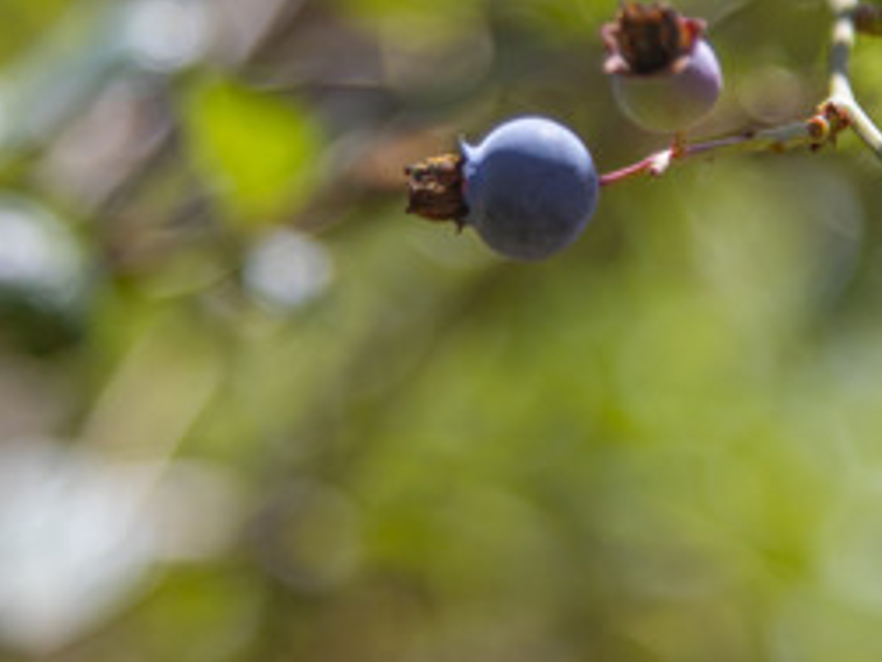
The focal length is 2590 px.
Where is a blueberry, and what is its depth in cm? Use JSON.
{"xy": [512, 187], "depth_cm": 18.7}
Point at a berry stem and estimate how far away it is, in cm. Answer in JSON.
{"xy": [852, 106], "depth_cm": 18.7}
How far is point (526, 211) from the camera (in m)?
0.19
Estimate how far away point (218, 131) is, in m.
0.24
